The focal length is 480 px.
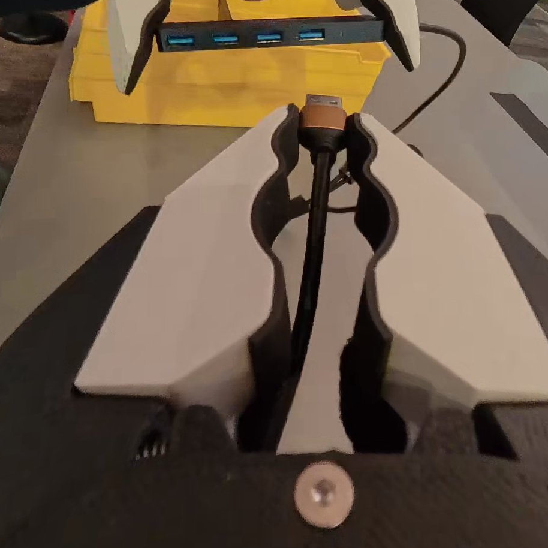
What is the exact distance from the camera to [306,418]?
31.4 cm

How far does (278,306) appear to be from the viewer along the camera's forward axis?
0.078 m

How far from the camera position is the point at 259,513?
0.182 feet

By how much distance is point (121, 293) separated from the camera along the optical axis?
82 millimetres

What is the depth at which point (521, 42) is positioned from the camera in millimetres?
2740

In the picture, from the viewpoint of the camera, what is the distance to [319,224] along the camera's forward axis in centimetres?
12.4

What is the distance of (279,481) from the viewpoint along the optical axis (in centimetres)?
5.7

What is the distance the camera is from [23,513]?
61mm

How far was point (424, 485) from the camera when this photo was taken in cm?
5.6
